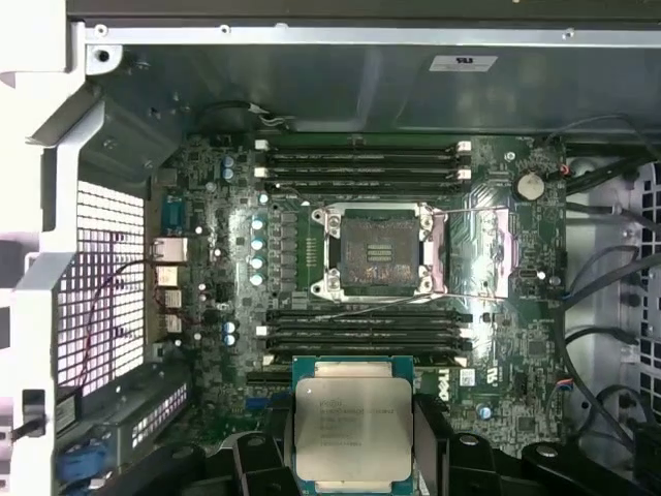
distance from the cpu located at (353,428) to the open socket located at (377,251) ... 17.8 centimetres
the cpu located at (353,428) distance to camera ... 14.6 centimetres
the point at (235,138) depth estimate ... 31.5 centimetres
